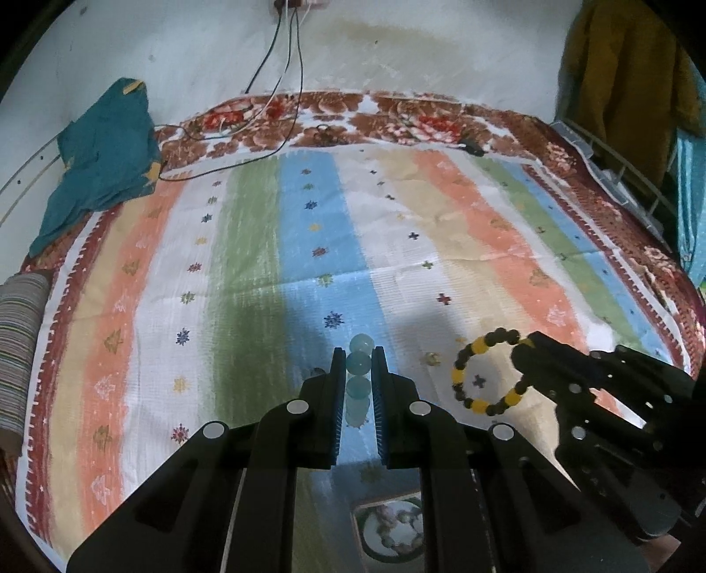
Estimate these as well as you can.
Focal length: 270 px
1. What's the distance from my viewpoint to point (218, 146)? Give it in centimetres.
58.6 cm.
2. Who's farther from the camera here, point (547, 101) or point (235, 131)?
Point (547, 101).
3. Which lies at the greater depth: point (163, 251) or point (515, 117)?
Point (515, 117).
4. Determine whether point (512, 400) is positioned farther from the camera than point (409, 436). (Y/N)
Y.
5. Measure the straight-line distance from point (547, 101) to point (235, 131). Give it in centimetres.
130.6 cm.
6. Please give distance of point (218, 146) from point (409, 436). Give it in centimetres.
77.7 cm.
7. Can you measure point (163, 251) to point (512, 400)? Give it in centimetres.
48.8 cm.
